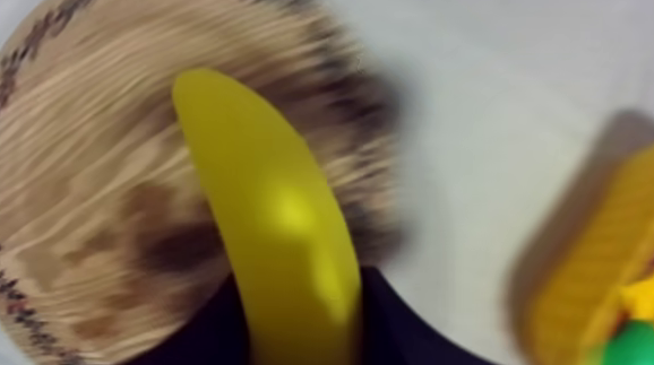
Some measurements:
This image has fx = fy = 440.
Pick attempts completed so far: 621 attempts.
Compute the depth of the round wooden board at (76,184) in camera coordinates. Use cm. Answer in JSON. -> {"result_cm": 25.1}
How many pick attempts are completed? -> 621 attempts
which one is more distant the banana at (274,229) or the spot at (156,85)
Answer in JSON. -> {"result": "spot at (156,85)"}
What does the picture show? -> A shiny yellow banana in front of black gripper parts, with a round wood-look board on a white surface and a ridged yellow item at the right.
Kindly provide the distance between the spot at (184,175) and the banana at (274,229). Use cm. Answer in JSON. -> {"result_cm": 17.7}
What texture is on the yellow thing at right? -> Ridged, with fine lines
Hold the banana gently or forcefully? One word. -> Gently
